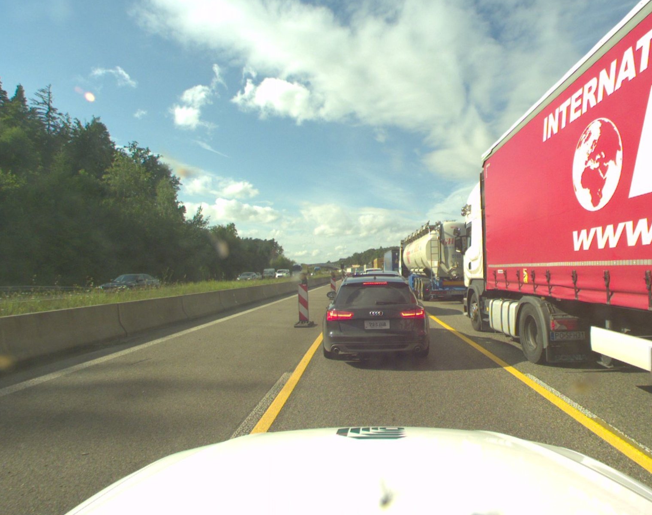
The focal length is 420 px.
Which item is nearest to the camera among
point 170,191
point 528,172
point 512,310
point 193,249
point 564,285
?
point 564,285

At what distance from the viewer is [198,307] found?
1556 cm

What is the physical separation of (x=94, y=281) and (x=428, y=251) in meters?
37.9

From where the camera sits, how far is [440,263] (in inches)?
721

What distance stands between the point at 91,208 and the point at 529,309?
166ft

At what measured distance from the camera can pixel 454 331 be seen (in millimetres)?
9936

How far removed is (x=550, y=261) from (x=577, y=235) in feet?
2.71

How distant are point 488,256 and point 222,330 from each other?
7.03 meters

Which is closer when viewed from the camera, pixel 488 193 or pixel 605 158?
pixel 605 158

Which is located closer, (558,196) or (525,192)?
(558,196)

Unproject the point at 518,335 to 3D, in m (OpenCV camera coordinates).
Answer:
(3.41, 1.36, 6.99)

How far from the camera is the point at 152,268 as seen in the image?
56.1m

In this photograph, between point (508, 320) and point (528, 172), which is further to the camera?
point (508, 320)

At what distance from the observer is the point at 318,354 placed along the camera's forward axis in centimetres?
764

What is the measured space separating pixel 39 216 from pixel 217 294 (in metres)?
29.8

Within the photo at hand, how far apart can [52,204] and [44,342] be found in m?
37.7

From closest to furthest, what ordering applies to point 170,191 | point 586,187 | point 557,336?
point 586,187, point 557,336, point 170,191

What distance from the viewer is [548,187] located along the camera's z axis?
565 cm

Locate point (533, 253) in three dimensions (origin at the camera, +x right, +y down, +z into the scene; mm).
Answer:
(3248, -54, 6181)

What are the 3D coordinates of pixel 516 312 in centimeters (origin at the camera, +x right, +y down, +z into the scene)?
(344, 98, 713)

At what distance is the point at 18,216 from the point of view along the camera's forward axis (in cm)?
3754

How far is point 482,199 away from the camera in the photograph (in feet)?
30.1

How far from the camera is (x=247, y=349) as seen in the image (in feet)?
27.6
